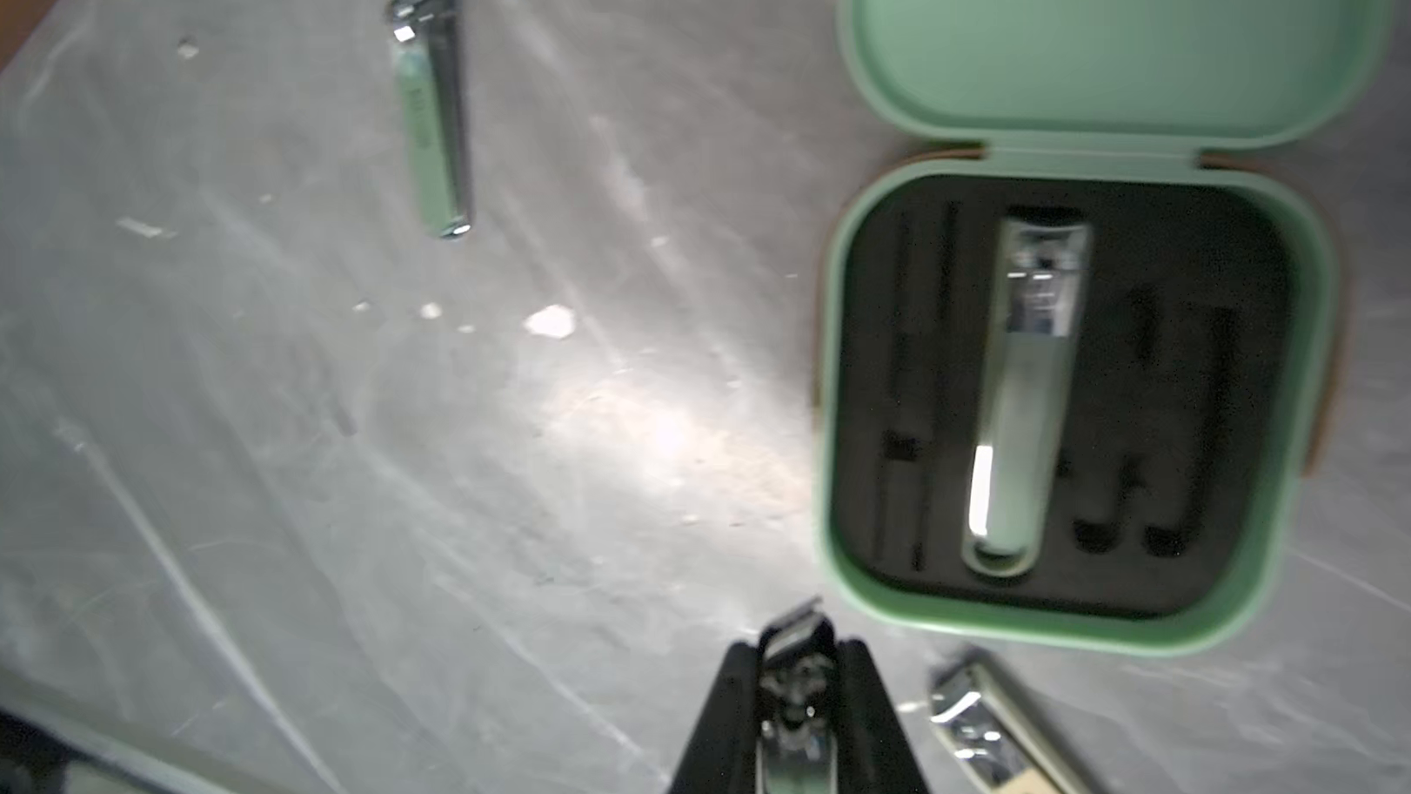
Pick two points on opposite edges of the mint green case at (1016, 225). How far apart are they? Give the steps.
Actual span ≈ 10.5 cm
Edge pixels: (844, 215), (1332, 245)
Span in the image = sqrt((1332 - 844)^2 + (245 - 215)^2) = 489 px
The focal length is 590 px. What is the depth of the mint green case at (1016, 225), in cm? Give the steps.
Depth = focal length * actual span / span in the image = 590 * 10.5 / 489 = 12.7 cm
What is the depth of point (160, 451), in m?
0.19
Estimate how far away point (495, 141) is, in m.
0.15
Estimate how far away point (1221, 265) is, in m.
0.13
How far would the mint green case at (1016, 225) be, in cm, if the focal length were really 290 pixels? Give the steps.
Depth = focal length * actual span / span in the image = 290 * 10.5 / 489 = 6.2 cm
